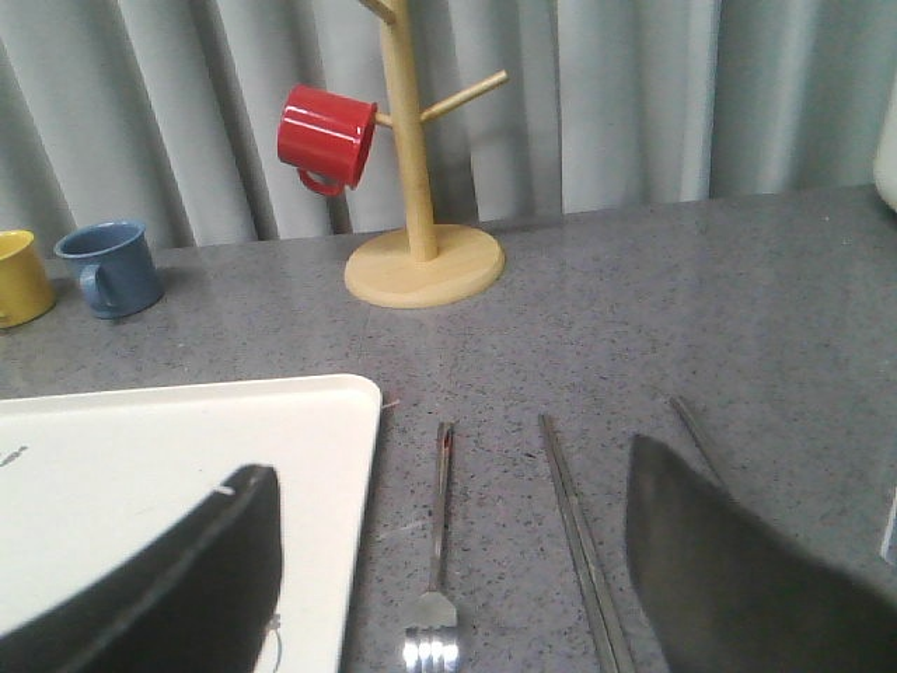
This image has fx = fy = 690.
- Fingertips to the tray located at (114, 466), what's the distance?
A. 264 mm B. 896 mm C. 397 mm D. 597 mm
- C. 397 mm
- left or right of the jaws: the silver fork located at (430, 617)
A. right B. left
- B. left
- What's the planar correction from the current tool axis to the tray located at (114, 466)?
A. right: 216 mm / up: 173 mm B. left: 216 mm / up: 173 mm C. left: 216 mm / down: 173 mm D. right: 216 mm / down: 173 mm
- C. left: 216 mm / down: 173 mm
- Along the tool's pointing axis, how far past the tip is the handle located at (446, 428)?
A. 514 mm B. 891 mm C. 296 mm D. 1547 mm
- C. 296 mm
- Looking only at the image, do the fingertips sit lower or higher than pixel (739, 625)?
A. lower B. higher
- B. higher
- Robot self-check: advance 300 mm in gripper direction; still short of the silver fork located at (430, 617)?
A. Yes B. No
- B. No
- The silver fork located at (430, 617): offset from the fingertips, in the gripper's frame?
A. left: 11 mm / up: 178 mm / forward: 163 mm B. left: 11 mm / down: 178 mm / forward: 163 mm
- B. left: 11 mm / down: 178 mm / forward: 163 mm
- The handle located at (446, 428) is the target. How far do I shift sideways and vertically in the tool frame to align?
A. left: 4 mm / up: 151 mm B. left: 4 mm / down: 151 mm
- B. left: 4 mm / down: 151 mm
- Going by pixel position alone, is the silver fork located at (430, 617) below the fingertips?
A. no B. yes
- B. yes
